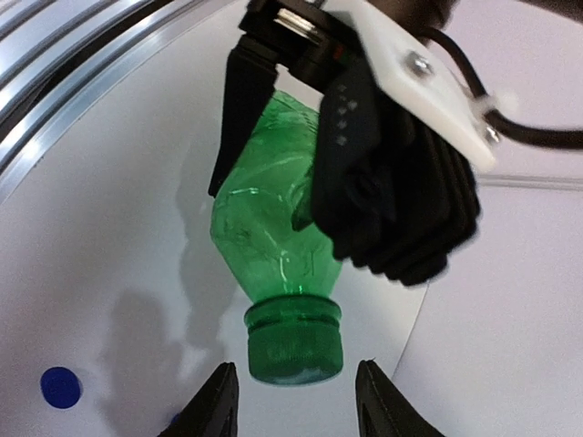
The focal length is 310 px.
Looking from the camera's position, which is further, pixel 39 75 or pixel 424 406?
pixel 424 406

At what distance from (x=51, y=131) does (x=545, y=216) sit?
92.8 centimetres

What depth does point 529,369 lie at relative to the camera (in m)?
0.442

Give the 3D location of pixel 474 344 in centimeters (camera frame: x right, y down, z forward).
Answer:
(38.5, 27.1, 54.7)

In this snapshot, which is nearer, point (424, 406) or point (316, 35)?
point (316, 35)

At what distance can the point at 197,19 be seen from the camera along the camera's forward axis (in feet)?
0.739

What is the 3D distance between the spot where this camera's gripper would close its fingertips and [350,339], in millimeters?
379

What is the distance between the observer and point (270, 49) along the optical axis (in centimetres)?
10.5

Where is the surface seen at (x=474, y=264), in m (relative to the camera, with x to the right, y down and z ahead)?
(0.440, 0.115, 0.664)

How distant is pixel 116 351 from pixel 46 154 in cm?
15.0

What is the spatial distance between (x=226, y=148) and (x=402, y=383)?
649 mm

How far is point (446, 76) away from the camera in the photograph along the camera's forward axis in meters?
0.070

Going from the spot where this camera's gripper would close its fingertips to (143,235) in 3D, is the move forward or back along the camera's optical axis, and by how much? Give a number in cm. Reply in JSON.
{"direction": "forward", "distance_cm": 11.8}

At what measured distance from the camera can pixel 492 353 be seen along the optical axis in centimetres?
51.1

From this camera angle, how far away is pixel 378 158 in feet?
0.176

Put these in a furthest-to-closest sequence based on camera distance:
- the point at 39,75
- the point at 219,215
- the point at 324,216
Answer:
the point at 39,75 > the point at 219,215 > the point at 324,216

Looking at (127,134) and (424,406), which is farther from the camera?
(424,406)

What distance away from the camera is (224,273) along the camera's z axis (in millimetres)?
268

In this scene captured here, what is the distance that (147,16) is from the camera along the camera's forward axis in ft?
0.641

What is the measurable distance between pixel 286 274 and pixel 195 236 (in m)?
0.164

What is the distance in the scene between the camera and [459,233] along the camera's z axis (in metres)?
0.050

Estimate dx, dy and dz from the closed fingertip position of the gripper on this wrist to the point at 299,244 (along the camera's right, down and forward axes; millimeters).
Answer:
(1, -44, 11)

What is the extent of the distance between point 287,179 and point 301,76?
3.9 centimetres

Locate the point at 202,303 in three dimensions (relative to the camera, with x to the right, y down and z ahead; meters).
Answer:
(-0.077, 0.074, 0.251)

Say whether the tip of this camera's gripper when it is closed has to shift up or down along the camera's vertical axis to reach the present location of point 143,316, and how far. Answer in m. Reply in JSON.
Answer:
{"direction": "down", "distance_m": 0.023}

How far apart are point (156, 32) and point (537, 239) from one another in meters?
0.835

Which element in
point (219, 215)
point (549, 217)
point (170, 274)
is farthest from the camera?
point (549, 217)
